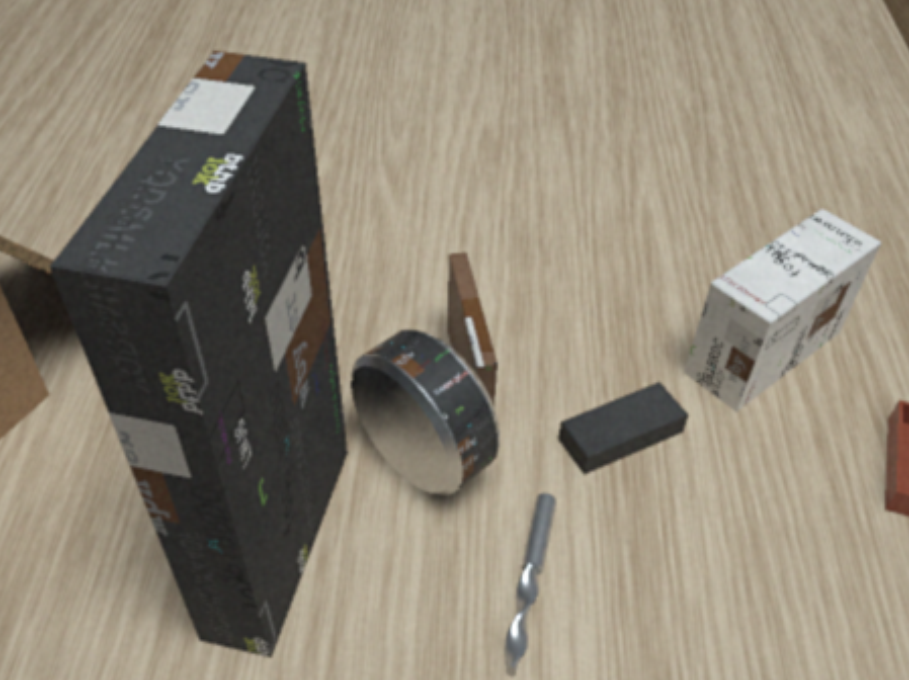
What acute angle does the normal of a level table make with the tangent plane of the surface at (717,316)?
0°

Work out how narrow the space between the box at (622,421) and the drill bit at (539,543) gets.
1 inch

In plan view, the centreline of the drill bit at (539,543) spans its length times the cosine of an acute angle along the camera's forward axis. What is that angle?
12°

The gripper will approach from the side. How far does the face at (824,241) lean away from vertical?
90°

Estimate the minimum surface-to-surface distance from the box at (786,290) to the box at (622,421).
1 inch

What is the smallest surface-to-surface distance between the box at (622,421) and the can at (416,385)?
2 inches

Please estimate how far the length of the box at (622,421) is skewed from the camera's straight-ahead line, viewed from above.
61°

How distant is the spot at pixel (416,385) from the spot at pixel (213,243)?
7 inches

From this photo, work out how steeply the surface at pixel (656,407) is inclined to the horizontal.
0°

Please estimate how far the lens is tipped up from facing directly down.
44°

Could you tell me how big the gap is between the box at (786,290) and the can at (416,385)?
6 inches

